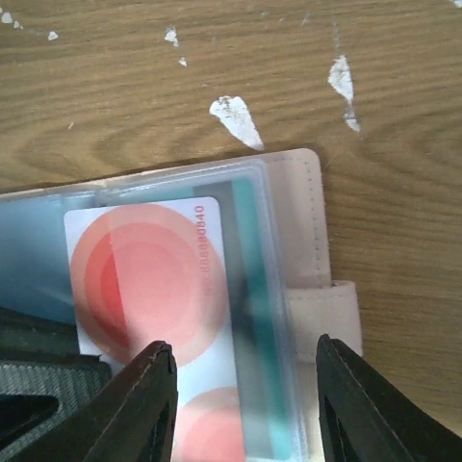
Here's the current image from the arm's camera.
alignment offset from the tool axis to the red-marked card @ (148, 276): Left: 3.1 cm; up: 0.7 cm
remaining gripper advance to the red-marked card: 2.9 cm
